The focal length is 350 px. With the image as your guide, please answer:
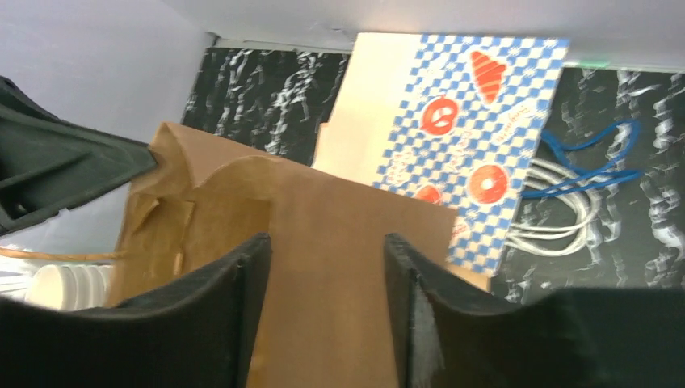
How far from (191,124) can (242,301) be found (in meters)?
0.68

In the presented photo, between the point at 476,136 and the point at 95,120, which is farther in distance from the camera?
the point at 95,120

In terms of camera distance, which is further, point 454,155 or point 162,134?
point 454,155

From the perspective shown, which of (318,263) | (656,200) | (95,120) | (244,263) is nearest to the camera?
(244,263)

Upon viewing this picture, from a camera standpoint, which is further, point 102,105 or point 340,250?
point 102,105

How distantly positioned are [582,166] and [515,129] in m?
0.08

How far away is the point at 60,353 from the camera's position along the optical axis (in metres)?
0.04

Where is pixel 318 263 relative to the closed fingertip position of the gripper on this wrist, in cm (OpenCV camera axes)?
(-0.6, 2.1, 5.6)

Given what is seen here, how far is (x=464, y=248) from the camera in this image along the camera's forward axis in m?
0.40

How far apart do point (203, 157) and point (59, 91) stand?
0.53 meters

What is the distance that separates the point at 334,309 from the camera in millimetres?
215

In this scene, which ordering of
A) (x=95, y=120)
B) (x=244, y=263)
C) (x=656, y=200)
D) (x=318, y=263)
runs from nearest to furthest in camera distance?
1. (x=244, y=263)
2. (x=318, y=263)
3. (x=656, y=200)
4. (x=95, y=120)

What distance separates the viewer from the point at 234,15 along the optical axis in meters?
0.62

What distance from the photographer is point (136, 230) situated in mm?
234

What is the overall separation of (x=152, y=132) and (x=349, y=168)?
18.05 inches

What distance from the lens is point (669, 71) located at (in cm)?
37.2

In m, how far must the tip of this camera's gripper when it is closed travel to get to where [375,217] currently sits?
0.11

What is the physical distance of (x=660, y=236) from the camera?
34.7 cm

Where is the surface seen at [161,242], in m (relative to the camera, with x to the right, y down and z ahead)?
(-0.127, 0.032, 0.244)

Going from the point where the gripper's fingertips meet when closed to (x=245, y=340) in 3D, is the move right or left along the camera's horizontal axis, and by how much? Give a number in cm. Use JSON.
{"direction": "left", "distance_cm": 2.3}

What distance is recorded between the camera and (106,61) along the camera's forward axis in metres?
0.61

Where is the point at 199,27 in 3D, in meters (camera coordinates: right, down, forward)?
(-0.296, -0.350, 0.717)

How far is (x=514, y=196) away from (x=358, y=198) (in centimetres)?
22.6

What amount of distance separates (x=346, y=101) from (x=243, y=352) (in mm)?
456

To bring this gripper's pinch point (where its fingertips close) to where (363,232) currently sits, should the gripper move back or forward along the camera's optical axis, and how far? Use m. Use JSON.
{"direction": "forward", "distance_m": 0.095}

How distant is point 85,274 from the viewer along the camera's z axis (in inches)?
17.97

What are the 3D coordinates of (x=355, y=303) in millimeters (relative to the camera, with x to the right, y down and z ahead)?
(8, 70, 233)
